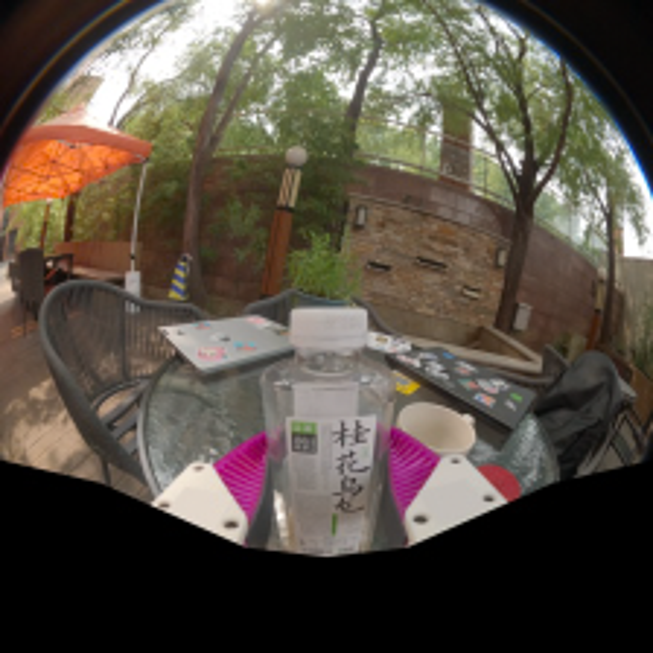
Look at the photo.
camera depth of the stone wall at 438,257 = 331 cm
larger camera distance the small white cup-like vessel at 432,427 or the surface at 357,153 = the surface at 357,153
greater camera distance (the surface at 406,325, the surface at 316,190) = the surface at 406,325
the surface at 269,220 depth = 287 cm
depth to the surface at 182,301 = 266 cm
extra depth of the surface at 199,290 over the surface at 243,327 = 239 cm
